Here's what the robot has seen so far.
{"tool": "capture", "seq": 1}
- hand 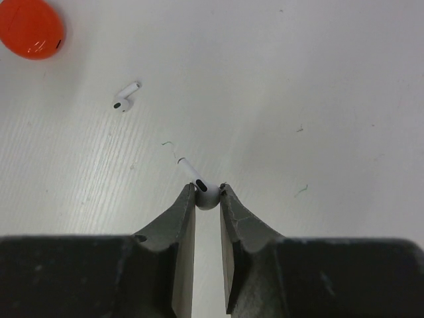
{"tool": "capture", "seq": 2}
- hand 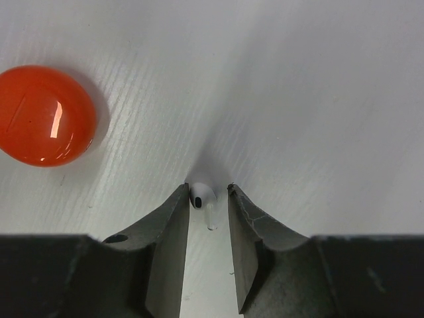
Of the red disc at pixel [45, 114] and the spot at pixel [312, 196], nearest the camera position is the red disc at pixel [45, 114].
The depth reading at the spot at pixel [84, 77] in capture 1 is 22.6cm.
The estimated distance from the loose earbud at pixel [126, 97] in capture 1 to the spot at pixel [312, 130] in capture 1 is 17.3cm.
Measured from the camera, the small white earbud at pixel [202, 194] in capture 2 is 15.2cm away.
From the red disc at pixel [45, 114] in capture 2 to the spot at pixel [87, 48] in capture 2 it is 3.9cm.
